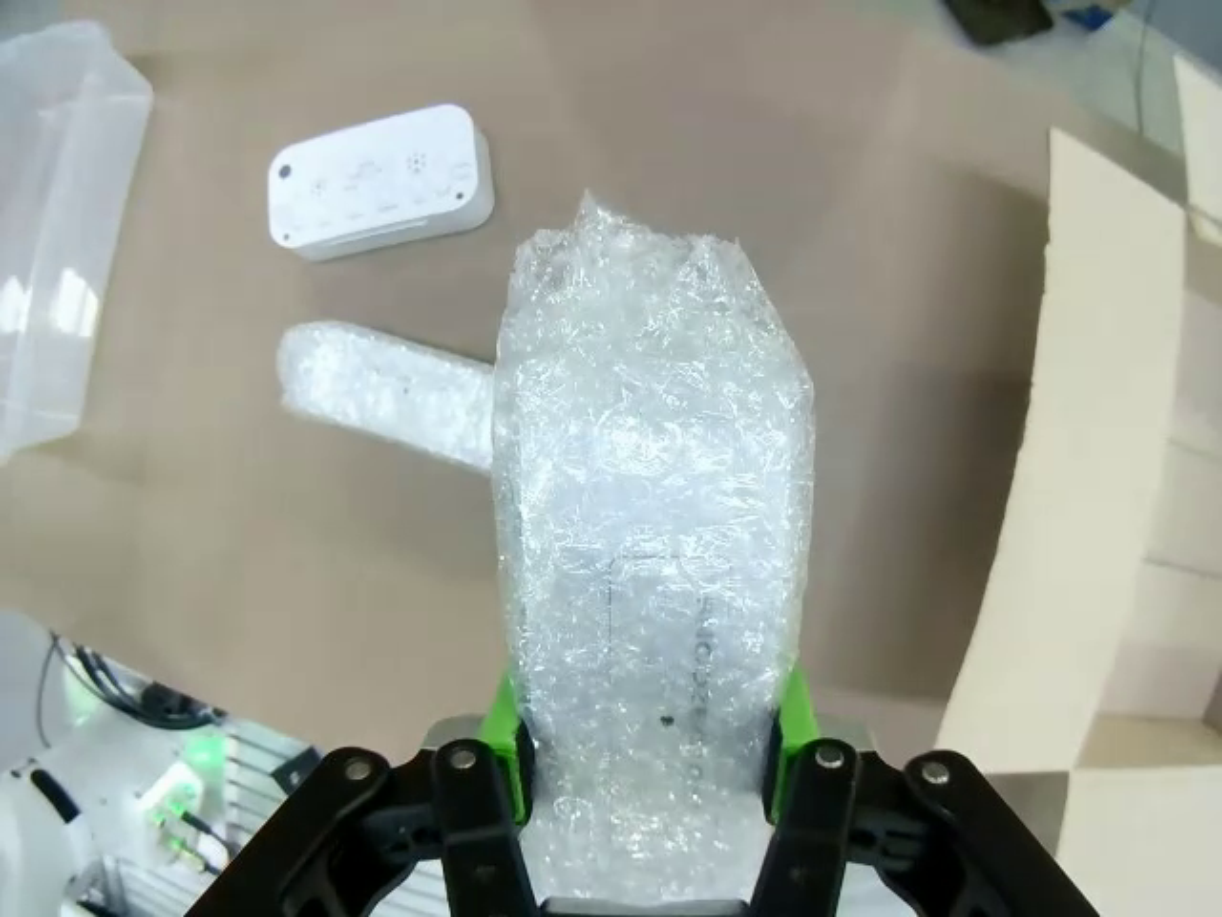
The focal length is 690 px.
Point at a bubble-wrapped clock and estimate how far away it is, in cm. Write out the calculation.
Pixel: (655, 518)
Opposite edges: (499, 550), (808, 550)
Size in the image = 808 - 499 = 309 px
Actual size ≈ 5.0 cm
Distance = focal length × actual size / size in the image = 690 × 5.0 / 309 = 11.2 cm
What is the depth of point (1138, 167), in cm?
38.6
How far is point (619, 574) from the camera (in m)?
0.108
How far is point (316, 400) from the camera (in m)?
0.347
